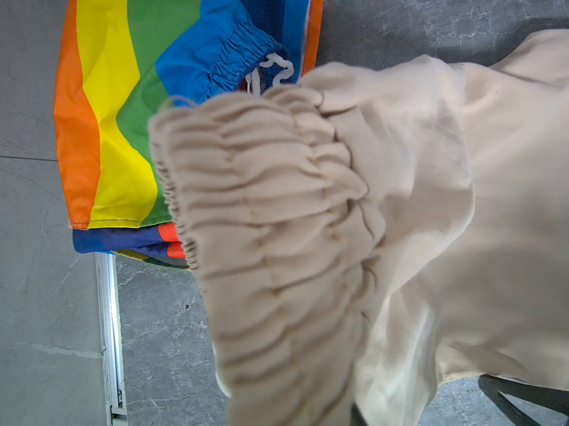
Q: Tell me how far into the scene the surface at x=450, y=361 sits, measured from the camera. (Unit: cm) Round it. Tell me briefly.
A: 25 centimetres.
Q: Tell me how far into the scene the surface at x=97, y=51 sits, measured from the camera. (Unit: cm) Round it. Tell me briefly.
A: 22 centimetres.
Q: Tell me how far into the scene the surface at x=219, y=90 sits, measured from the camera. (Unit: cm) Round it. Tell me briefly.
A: 17 centimetres.
